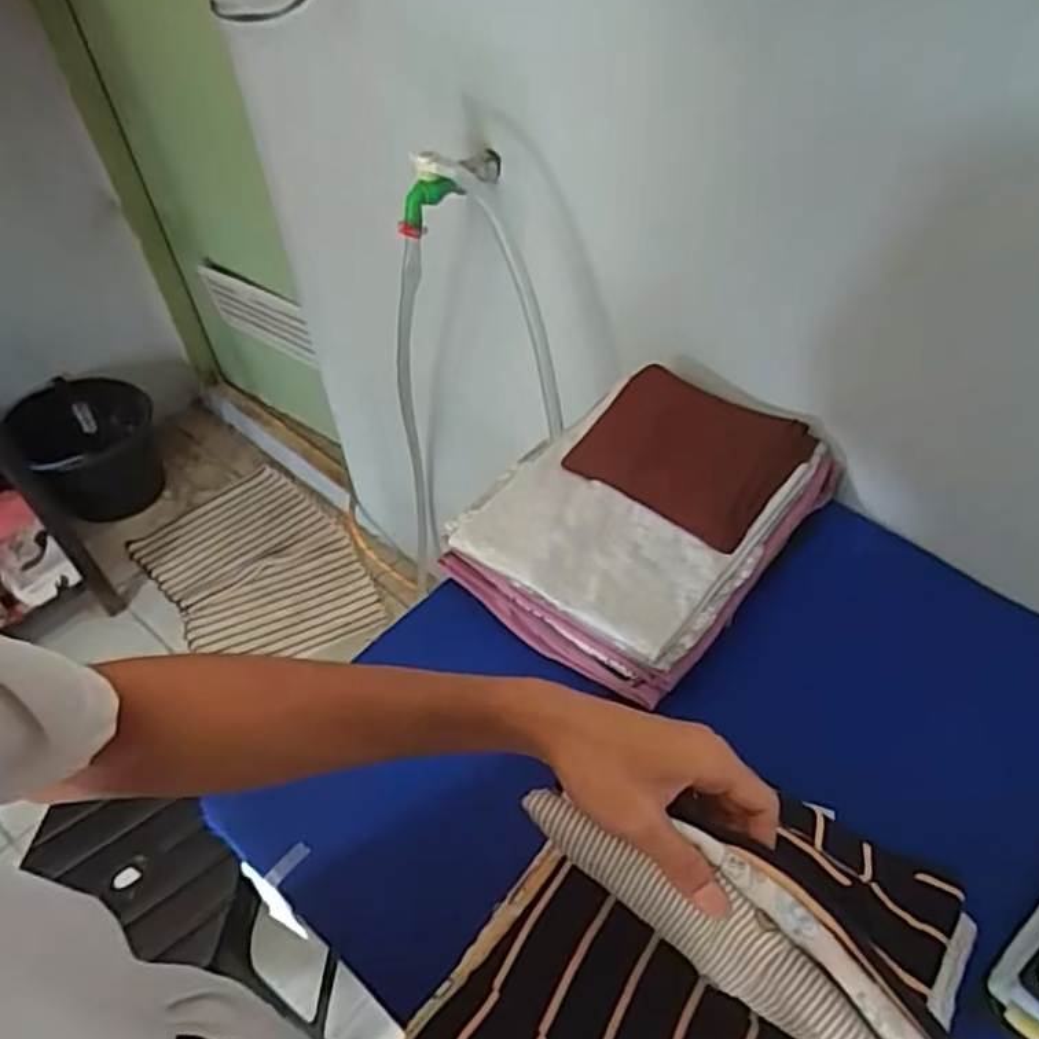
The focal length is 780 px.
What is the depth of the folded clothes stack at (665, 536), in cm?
77.5
